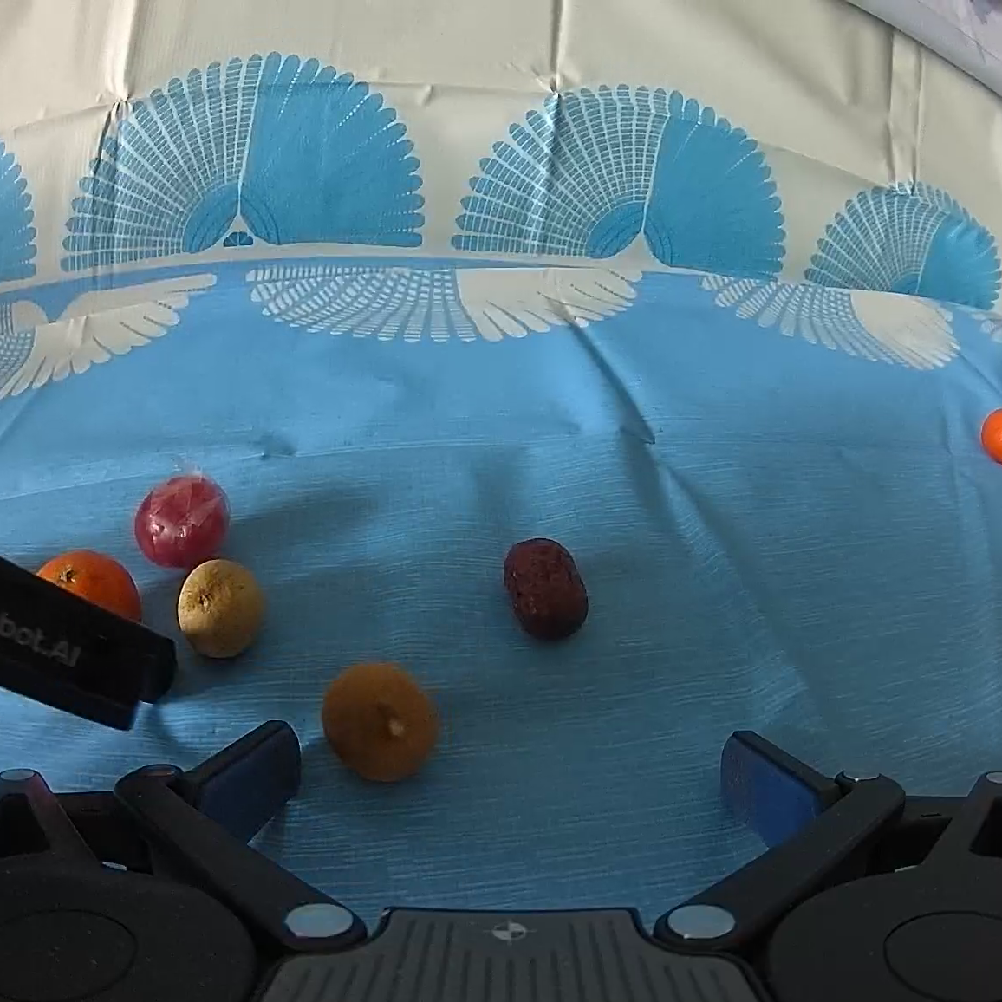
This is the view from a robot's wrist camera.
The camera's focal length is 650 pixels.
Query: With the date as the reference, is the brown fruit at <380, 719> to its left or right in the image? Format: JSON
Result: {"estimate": "left"}
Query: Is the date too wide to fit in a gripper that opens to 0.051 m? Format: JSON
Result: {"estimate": false}
